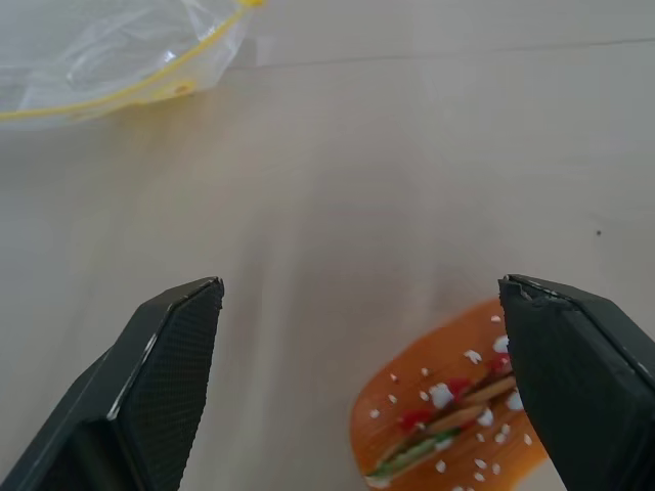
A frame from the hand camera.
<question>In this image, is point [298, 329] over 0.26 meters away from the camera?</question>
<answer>no</answer>
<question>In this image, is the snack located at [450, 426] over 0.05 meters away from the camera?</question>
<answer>yes</answer>
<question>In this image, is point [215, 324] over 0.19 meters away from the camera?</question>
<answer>no</answer>
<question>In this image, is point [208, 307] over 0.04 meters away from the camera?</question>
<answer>yes</answer>
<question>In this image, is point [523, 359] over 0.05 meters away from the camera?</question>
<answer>yes</answer>
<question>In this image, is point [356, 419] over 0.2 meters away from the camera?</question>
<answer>no</answer>
